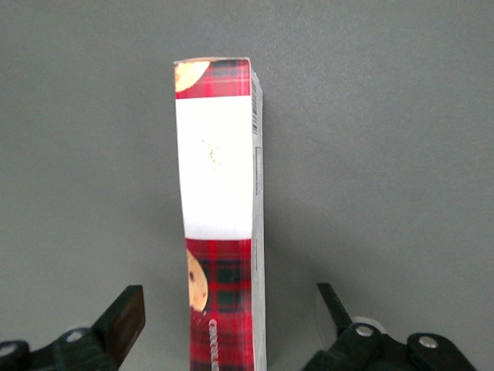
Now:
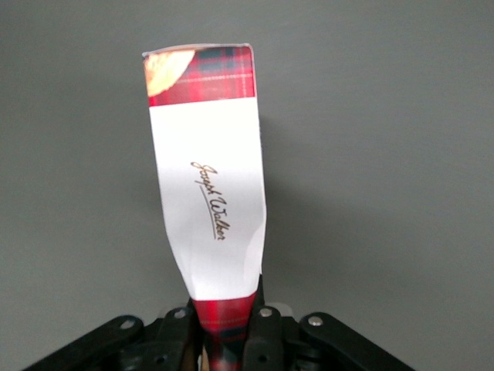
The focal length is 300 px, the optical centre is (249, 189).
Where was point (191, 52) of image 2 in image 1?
moved
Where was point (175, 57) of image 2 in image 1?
moved
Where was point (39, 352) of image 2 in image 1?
[65, 301]
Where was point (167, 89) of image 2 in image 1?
moved
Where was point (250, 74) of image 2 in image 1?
moved
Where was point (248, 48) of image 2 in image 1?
moved
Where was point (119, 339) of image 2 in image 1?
on the gripper
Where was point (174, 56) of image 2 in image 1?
moved
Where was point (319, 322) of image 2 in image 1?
on the gripper
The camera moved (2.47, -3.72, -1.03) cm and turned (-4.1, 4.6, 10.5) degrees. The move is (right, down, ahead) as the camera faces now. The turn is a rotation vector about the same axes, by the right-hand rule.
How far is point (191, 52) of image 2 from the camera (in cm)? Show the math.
Same point in image 1: it moved, so can't triangulate
Depth ~ 10.3 cm
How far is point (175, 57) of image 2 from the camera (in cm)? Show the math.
Same point in image 1: it moved, so can't triangulate
Depth ~ 10.3 cm
